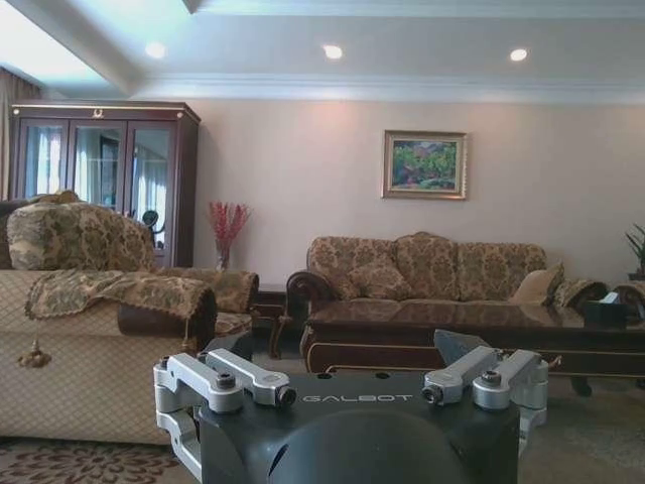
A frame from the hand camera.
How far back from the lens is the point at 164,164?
3481 millimeters

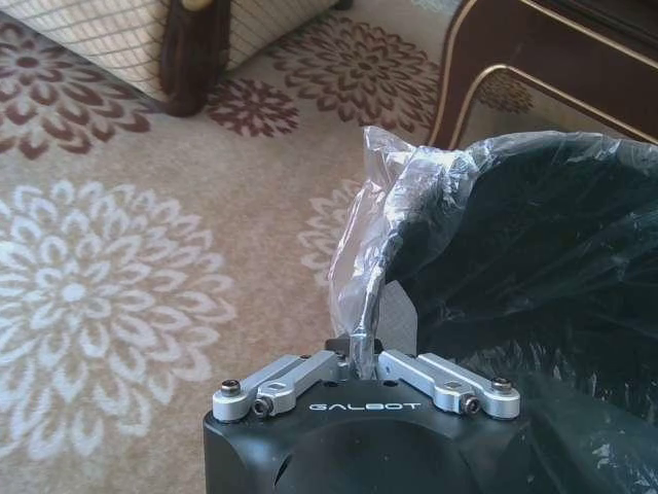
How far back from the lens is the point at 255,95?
970 millimeters

